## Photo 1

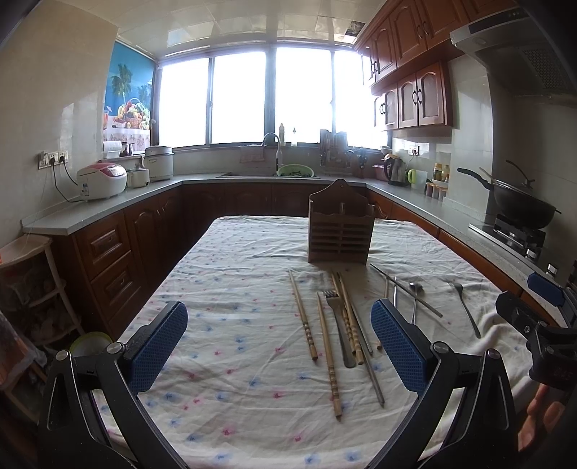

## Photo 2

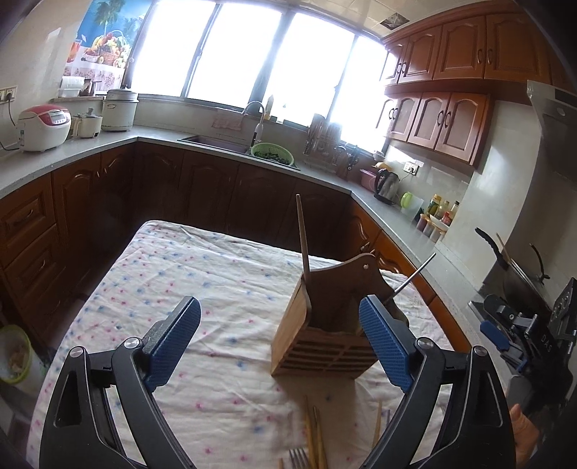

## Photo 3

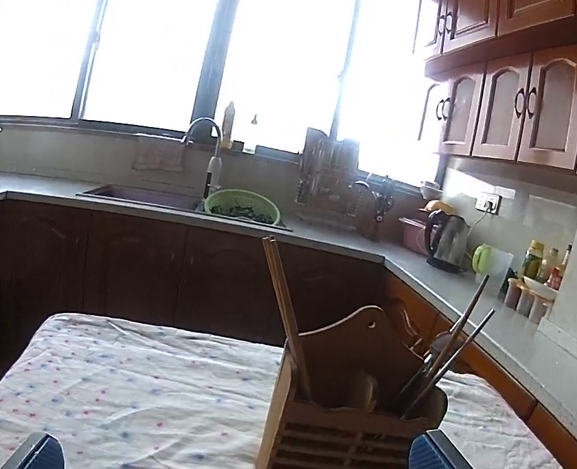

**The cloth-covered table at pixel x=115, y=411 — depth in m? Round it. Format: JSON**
{"result_m": 0.4}

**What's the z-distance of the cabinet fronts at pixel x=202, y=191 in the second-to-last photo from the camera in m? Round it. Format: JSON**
{"result_m": 1.3}

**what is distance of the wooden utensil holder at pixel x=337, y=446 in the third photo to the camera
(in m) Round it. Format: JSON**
{"result_m": 0.3}

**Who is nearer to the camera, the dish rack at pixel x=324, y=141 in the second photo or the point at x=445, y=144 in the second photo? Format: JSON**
{"result": "point at x=445, y=144 in the second photo"}

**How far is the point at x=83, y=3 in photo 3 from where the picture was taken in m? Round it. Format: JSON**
{"result_m": 1.9}

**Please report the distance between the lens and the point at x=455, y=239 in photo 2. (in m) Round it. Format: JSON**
{"result_m": 0.8}

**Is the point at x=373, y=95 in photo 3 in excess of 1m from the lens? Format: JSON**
{"result": true}

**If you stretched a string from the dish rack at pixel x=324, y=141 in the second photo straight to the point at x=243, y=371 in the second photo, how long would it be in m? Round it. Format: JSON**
{"result_m": 1.6}

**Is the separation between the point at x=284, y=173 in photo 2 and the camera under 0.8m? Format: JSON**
{"result": false}

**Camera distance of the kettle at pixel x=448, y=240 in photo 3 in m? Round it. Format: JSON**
{"result_m": 1.6}

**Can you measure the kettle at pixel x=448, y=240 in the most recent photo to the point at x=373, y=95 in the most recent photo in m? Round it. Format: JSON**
{"result_m": 1.0}

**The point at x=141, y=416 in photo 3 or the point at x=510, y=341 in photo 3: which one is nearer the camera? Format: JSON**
{"result": "point at x=141, y=416 in photo 3"}

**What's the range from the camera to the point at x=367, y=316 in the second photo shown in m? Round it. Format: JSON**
{"result_m": 0.1}

